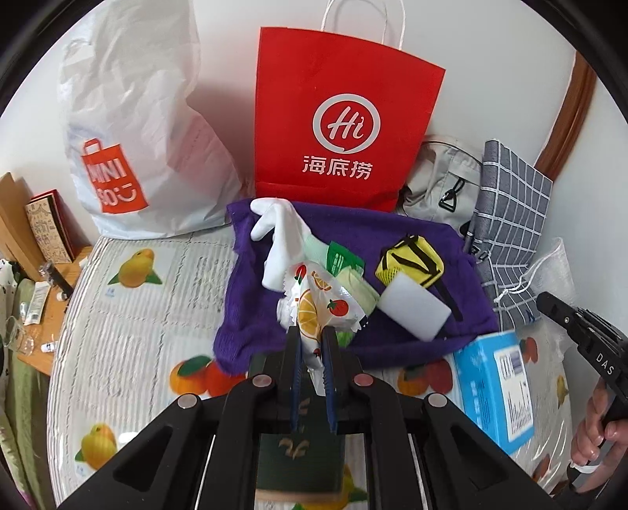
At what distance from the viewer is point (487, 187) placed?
0.283 m

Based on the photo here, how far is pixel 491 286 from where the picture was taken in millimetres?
297

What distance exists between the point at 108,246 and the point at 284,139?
309 millimetres

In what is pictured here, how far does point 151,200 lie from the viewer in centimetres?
22.0

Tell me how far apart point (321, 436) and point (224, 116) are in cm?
43.6

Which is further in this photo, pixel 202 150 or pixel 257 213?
pixel 257 213

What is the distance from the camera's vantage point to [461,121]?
0.344m

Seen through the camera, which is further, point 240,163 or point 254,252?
point 240,163

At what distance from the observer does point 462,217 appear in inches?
14.05

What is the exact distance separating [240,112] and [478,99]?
458 mm

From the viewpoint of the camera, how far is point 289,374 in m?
0.081

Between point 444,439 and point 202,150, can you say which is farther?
point 202,150

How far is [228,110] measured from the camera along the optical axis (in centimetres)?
31.0

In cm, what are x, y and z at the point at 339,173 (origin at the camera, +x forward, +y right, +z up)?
(31.5, 4.1, 13.8)

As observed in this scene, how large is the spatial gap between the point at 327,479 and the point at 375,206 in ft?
1.187

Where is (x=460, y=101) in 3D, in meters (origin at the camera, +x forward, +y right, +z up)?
(0.310, 0.292, 0.331)

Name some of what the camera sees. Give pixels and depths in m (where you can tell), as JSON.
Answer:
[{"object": "purple cloth", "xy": [386, 225], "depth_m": 0.357}, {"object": "white sock", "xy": [281, 235], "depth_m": 0.246}, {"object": "fruit-print tablecloth", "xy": [130, 334], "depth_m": 0.217}, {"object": "green pack", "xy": [355, 288]}, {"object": "fruit-print packet", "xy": [320, 304], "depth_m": 0.126}]

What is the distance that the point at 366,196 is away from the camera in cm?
34.9
